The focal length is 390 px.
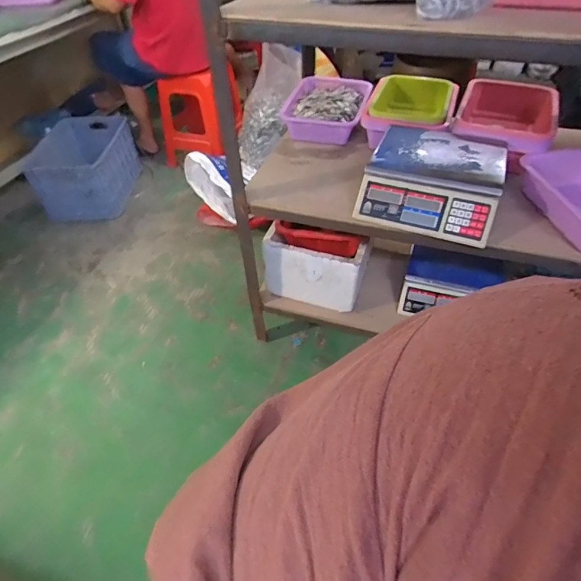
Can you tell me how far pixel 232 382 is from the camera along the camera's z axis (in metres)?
1.113

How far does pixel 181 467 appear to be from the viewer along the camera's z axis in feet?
3.471

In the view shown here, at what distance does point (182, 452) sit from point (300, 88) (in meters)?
1.106

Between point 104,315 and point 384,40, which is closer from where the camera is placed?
point 384,40

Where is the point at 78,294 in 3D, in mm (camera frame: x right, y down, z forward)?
(-842, 18, 1536)

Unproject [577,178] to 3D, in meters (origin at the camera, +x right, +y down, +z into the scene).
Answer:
(0.689, -0.268, 0.930)

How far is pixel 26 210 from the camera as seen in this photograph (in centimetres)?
175.9

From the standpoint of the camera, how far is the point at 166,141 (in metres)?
2.094

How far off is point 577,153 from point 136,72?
5.640ft

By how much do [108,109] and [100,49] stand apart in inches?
16.71

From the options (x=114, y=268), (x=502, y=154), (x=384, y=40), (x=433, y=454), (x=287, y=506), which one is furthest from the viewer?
(x=114, y=268)

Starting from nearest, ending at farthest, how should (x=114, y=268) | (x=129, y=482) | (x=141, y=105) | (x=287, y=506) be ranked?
(x=287, y=506), (x=129, y=482), (x=114, y=268), (x=141, y=105)

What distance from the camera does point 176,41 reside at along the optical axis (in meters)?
1.617

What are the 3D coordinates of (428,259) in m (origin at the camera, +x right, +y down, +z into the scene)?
(0.403, -0.091, 1.134)

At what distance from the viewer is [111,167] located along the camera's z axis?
1.821 m

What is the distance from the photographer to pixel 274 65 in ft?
5.083

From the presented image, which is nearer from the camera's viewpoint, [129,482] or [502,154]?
[502,154]

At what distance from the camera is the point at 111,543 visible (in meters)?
0.943

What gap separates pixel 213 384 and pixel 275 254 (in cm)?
42.2

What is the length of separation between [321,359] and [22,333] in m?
1.078

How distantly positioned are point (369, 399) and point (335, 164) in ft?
3.337

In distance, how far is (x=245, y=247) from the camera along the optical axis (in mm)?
1040

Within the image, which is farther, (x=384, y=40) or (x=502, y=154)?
(x=502, y=154)
